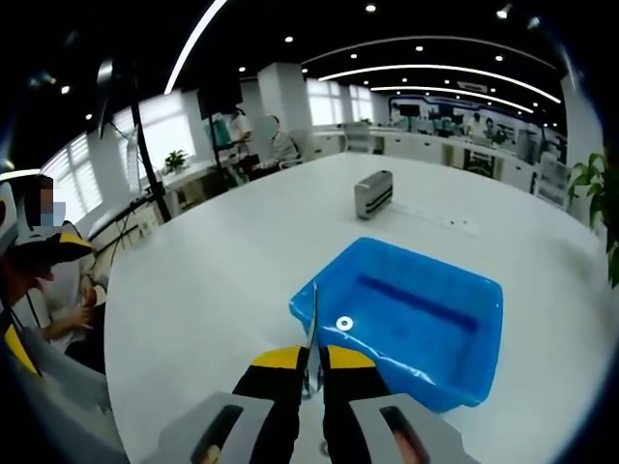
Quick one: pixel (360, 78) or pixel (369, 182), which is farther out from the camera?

Pixel (360, 78)

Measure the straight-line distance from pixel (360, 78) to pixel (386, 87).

0.90 meters

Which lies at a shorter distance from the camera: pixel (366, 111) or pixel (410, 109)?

Pixel (410, 109)

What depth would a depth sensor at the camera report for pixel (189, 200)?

3.16 meters

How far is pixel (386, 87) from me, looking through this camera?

4.61 meters

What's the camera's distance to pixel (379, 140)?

2.46 meters

